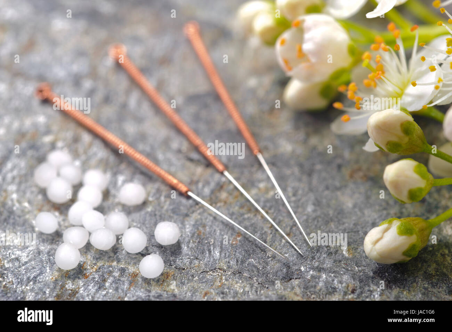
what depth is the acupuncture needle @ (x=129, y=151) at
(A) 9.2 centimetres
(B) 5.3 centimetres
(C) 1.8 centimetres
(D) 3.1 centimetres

A

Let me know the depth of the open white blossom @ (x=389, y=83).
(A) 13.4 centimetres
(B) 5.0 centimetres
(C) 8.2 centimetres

C

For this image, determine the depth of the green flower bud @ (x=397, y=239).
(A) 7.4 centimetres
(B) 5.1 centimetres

A

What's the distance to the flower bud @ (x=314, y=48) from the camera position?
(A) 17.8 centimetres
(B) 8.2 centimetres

B

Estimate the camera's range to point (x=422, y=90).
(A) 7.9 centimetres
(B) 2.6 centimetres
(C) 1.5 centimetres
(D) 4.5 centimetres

A

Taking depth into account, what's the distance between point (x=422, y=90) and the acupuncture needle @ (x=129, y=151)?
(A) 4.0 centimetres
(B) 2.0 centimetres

A

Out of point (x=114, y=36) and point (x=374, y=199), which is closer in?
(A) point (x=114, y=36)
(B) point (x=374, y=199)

B

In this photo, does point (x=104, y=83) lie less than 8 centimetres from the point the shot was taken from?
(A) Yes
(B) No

B

